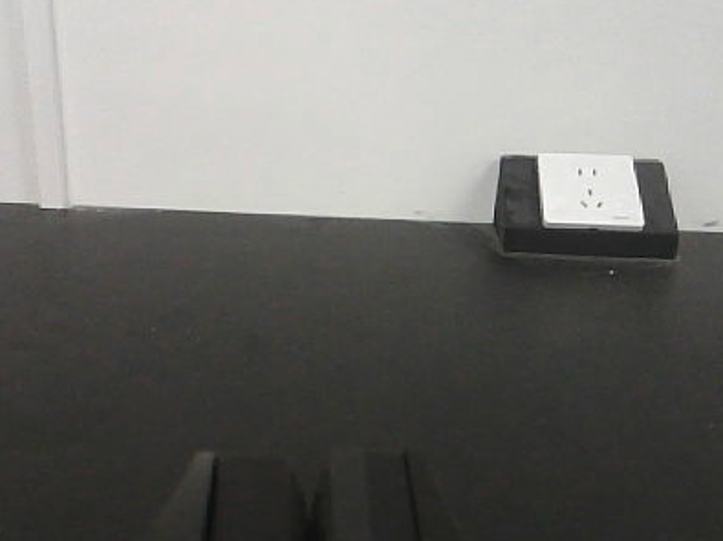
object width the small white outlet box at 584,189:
84 millimeters
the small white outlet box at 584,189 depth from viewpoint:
793 millimeters
